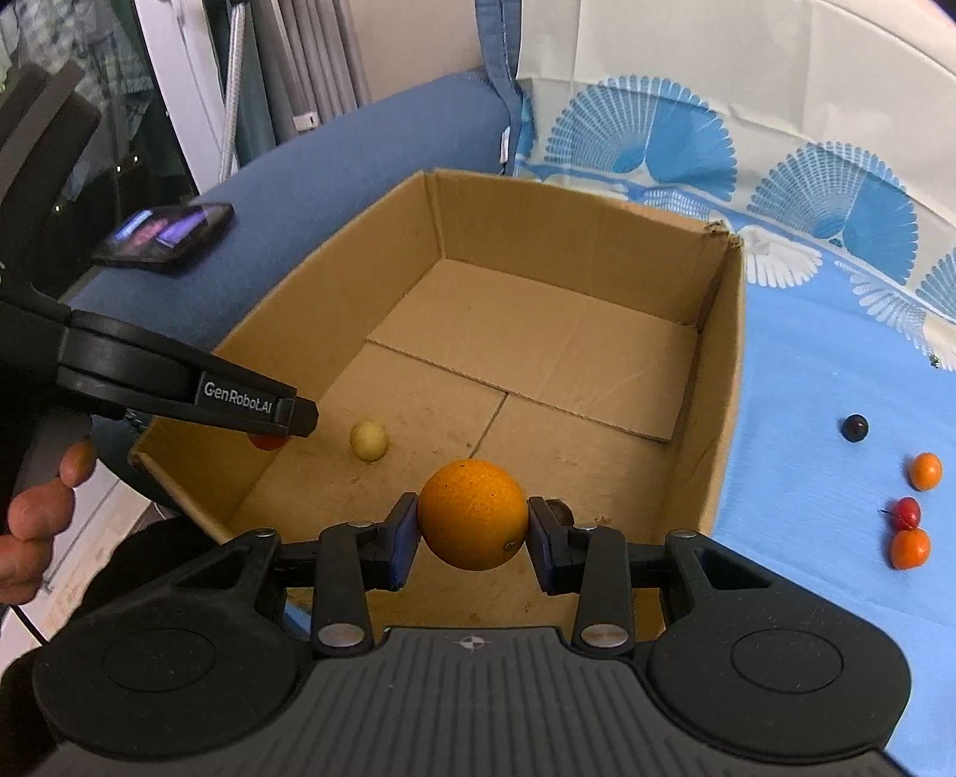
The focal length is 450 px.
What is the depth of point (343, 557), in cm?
8.2
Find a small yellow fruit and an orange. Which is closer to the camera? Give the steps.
Small yellow fruit: at (369, 441), depth ~ 29.5 cm
Orange: at (472, 514), depth ~ 12.4 cm
Compare the depths: 12.4 < 29.5
Answer: orange
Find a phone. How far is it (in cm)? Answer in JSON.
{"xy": [165, 236], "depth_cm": 27.3}
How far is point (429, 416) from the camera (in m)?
0.330
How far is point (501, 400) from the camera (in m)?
0.333
